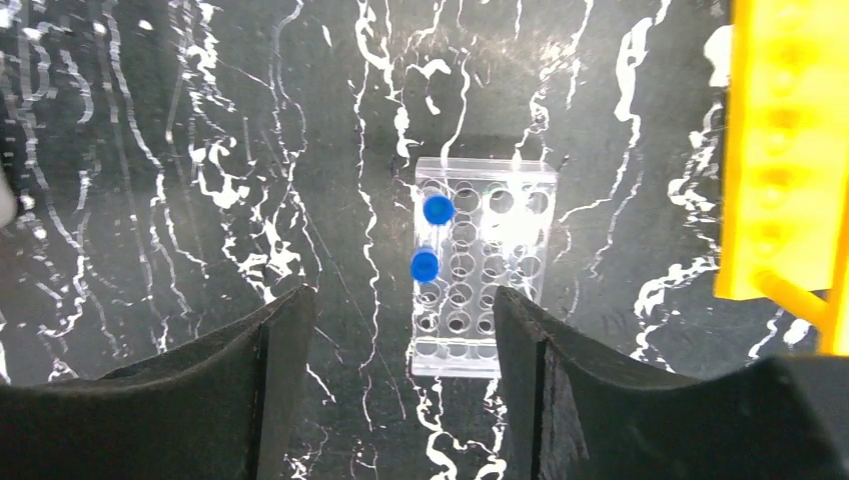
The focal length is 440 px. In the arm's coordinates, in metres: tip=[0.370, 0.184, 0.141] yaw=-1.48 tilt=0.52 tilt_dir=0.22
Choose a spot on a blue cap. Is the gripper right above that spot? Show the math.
Blue cap: pixel (426, 262)
Spot straight below the gripper: (414, 246)
Offset right in the image: about 0.005 m
Offset up in the image: about -0.007 m
Image right, in the arm's axes = (cos(yaw), sin(yaw)) = (cos(-1.48), sin(-1.48)) = (0.091, -0.996)
Image up, in the arm's axes = (-sin(yaw), cos(yaw)) = (0.996, 0.091)
Move = offset right * image right + offset up * image up = 0.005 * (0.091, -0.996) + (-0.007) * (0.996, 0.091) = (-0.007, -0.006) m
Goal = tip + move = (0.370, 0.184) + (-0.007, -0.006) = (0.363, 0.178) m
Length of the move = sqrt((-0.007)^2 + (-0.006)^2) = 0.009 m
Lined up (within 0.02 m)? 0.009 < 0.02, so yes
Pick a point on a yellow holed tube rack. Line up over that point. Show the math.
Yellow holed tube rack: pixel (785, 169)
Spot straight below the gripper: (414, 246)
Offset right in the image: about 0.204 m
Offset up in the image: about 0.025 m
Image right, in the arm's axes = (cos(yaw), sin(yaw)) = (cos(-1.48), sin(-1.48)) = (0.091, -0.996)
Image up, in the arm's axes = (-sin(yaw), cos(yaw)) = (0.996, 0.091)
Move = offset right * image right + offset up * image up = 0.204 * (0.091, -0.996) + 0.025 * (0.996, 0.091) = (0.043, -0.201) m
Goal = tip + move = (0.370, 0.184) + (0.043, -0.201) = (0.413, -0.017) m
Length of the move = sqrt(0.043^2 + (-0.201)^2) = 0.206 m
Already lined up (within 0.02 m)? 0.206 >= 0.02, so no
